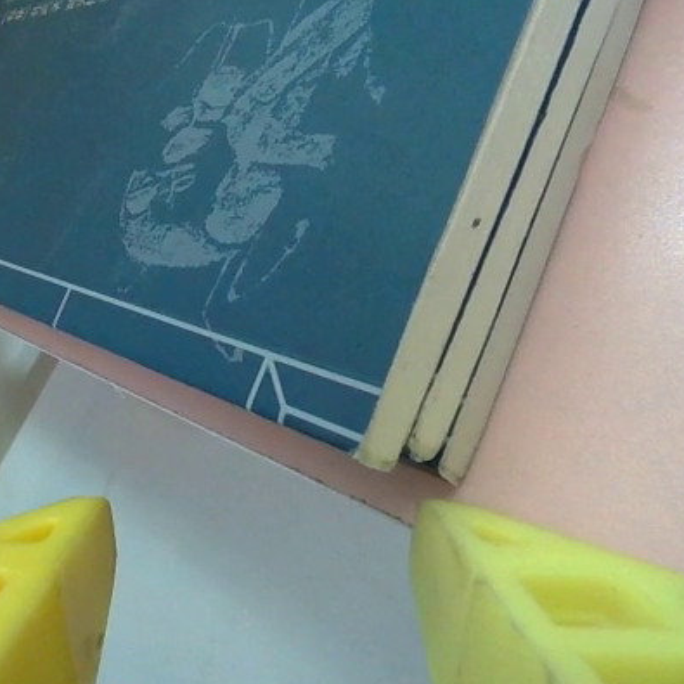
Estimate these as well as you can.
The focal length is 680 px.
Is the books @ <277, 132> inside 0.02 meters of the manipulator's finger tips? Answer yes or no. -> No.
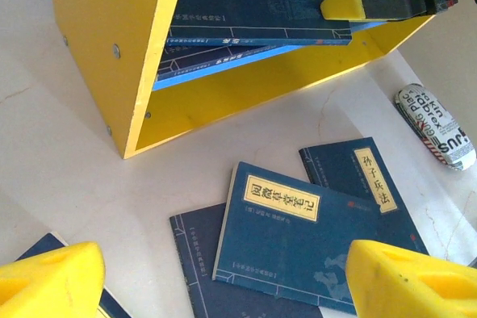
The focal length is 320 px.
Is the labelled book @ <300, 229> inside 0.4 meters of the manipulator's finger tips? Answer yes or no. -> Yes.
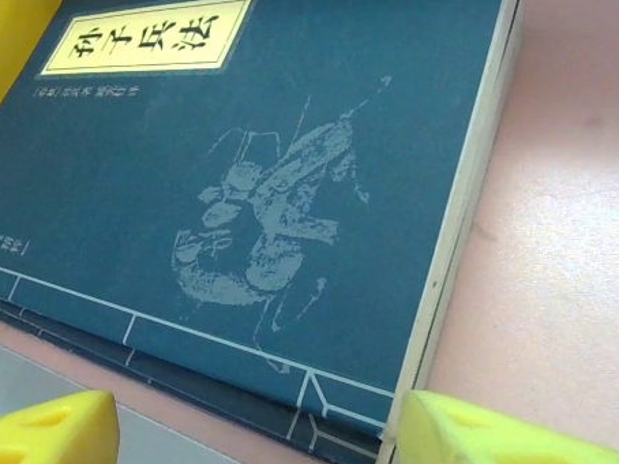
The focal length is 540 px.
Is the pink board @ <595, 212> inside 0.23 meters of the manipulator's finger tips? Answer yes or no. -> Yes.
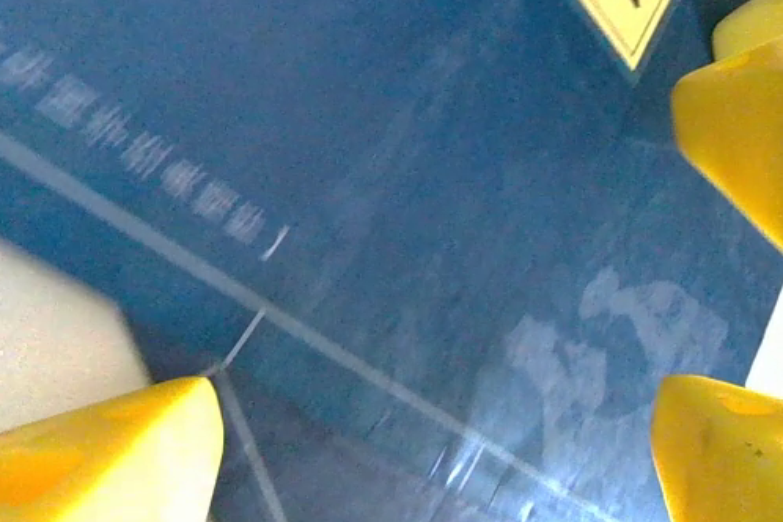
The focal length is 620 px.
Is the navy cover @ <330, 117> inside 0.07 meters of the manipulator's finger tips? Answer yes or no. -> Yes.
